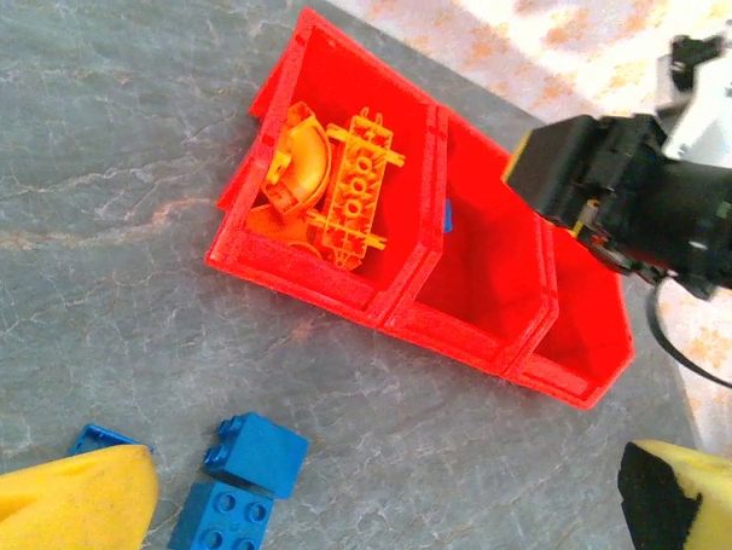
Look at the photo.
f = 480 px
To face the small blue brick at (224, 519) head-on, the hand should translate seven centimetres to the left and twelve centimetres down.
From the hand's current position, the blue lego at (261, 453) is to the left.
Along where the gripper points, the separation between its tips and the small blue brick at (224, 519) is eight centimetres.
